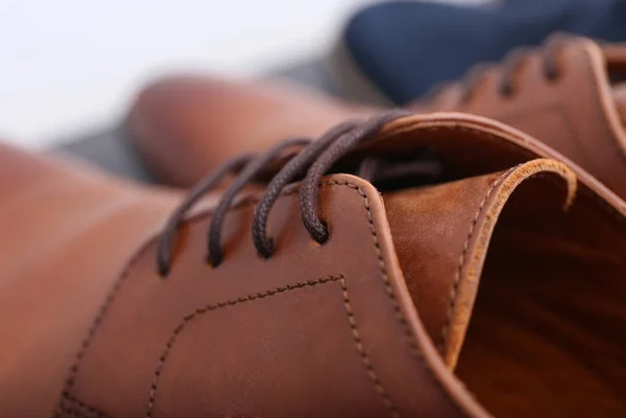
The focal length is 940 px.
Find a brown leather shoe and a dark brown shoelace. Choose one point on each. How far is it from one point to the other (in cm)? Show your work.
Brown leather shoe: at (222, 122), depth ~ 33.3 cm
Dark brown shoelace: at (288, 172), depth ~ 20.3 cm
Difference in the image plane ~ 3.5 cm
Depth difference = 33.3 - 20.3 = 13.0 cm
Distance = sqrt(difference in the image plane**2 + depth difference**2) = sqrt(3.5**2 + 13.0**2) = 13.5 cm
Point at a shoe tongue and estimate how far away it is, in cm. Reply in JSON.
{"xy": [452, 246], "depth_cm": 17.4}
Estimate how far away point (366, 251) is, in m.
0.17
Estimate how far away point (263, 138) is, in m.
0.32
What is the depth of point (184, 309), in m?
0.20
